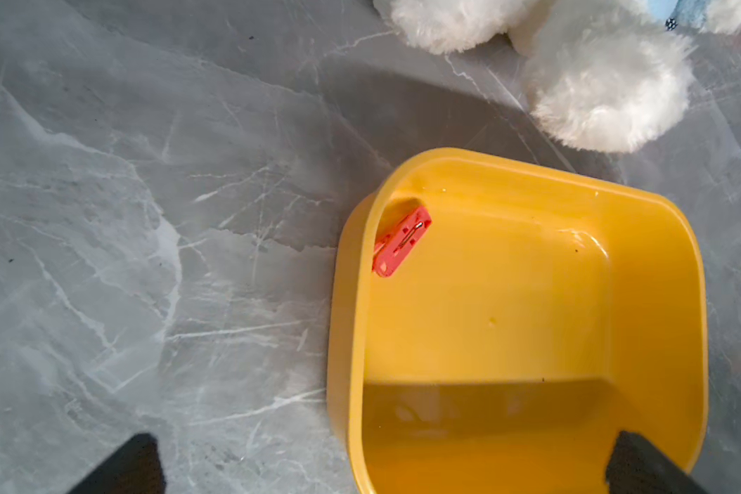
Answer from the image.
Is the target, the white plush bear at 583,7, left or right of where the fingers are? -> Right
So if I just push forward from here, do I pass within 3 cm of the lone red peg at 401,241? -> No
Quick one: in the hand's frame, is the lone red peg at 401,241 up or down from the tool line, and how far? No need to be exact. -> Down 0.06 m
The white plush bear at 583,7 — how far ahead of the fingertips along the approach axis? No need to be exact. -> 0.19 m
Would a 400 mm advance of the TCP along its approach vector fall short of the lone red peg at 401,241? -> No
